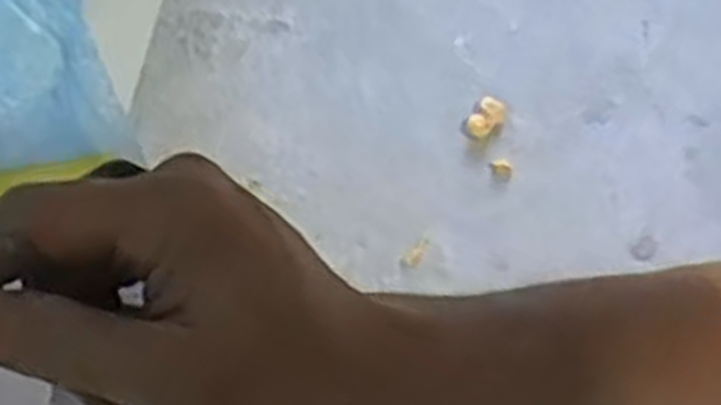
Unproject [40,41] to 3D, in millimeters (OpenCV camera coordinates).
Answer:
(-136, -69, 475)

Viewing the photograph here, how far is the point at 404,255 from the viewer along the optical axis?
2.478 ft

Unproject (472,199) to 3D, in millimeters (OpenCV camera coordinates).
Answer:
(83, -2, 779)

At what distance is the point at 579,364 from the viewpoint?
1.145 feet

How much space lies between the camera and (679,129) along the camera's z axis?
79.8 cm

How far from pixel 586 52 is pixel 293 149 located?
24.3cm

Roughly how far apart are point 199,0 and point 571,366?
60.7 cm

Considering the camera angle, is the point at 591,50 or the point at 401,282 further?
the point at 591,50

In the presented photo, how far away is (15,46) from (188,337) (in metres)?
0.223

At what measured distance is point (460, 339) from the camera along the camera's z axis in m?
0.335

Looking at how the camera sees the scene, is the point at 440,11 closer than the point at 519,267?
No

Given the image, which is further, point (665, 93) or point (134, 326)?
point (665, 93)

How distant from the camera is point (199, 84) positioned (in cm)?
84.0

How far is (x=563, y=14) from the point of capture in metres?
0.853

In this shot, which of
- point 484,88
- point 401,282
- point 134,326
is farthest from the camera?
point 484,88

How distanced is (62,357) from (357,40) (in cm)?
59.6

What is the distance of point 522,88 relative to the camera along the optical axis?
82.2 cm

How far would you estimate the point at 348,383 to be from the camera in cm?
31.8

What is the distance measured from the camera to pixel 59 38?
1.576 ft

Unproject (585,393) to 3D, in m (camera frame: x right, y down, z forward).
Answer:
(0.076, 0.065, 0.354)

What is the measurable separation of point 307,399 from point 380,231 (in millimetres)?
459

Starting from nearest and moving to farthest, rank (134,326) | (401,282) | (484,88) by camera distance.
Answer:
(134,326) < (401,282) < (484,88)

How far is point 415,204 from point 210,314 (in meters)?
0.488
